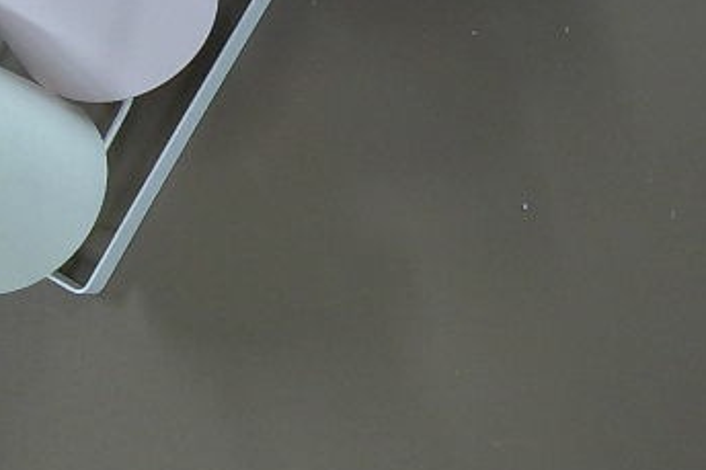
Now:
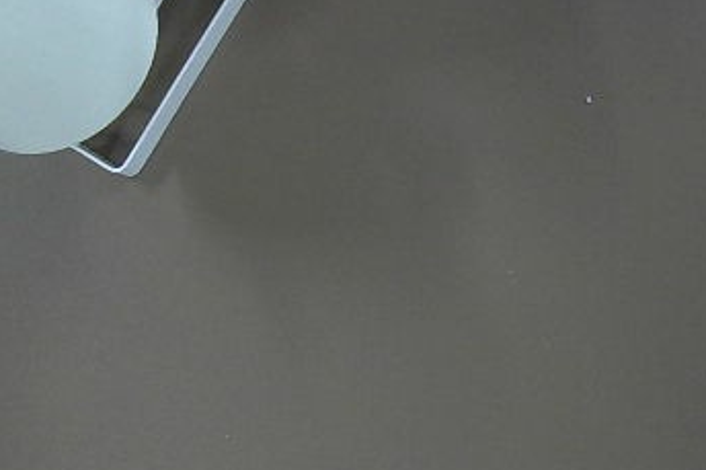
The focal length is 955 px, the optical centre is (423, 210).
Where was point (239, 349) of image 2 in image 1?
[202, 457]
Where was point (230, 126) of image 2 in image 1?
[188, 242]
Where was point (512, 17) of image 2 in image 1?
[450, 130]
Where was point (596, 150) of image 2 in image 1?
[534, 254]
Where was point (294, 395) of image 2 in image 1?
out of view
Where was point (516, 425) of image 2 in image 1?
out of view
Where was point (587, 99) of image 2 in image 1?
[524, 205]
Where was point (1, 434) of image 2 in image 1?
out of view
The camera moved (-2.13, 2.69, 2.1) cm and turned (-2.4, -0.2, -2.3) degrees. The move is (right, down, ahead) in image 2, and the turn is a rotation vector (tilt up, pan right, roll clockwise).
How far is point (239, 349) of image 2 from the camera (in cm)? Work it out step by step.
In image 1: (202, 457)
Lens distortion: small
Corrected for the turn = (202, 457) rotated by (2.4, 0.2, 2.3) degrees = (199, 406)
Disparity in y = 406 − 349 = 57 px
Pixels from centre = 406 − 210 = 196 px
Depth = (focal length × move down − pixels from centre × move ahead) / disparity = (955 × 2.69 − 196 × 2.1) / 57 = (2568.95 − 411.6) / 57 = 2157.35 / 57 = 37.8 cm
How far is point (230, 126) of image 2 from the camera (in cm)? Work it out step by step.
In image 1: (188, 242)
Lens distortion: small
Corrected for the turn = (188, 242) rotated by (2.4, 0.2, 2.3) degrees = (191, 193)
Disparity in y = 193 − 126 = 67 px
Pixels from centre = 193 − 210 = -17 px
Depth = (focal length × move down − pixels from centre × move ahead) / disparity = (955 × 2.69 − (-17) × 2.1) / 67 = (2568.95 − (-35.7)) / 67 = 2604.65 / 67 = 38.9 cm
